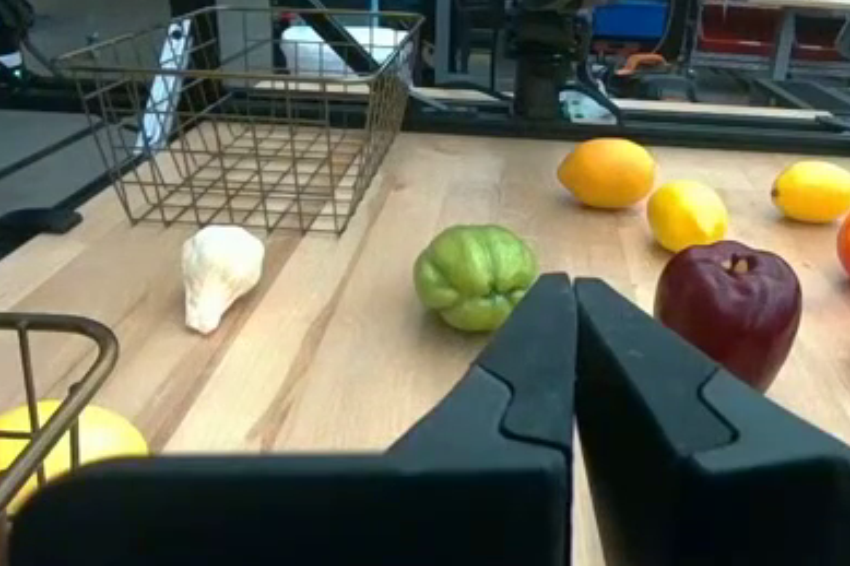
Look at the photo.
**If the camera were level and pointing due north, would the dark red apple be toward the west or east?**
east

**From the camera's point of view, which way should the gripper move to reach the dark red apple, left or right?**
right

